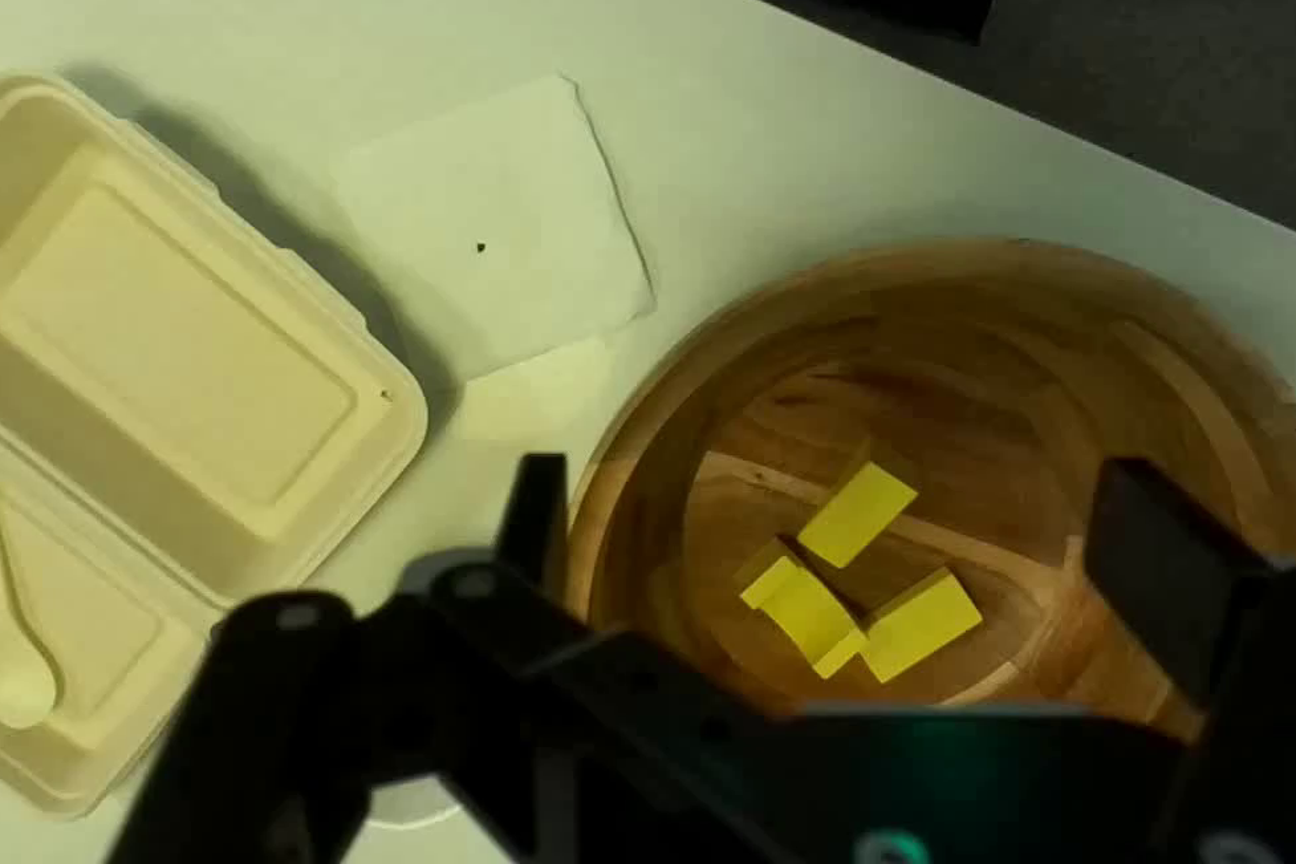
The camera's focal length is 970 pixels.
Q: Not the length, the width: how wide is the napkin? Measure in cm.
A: 11.3 cm
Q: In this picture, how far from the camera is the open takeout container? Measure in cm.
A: 48.3 cm
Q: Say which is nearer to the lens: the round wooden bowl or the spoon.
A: The round wooden bowl
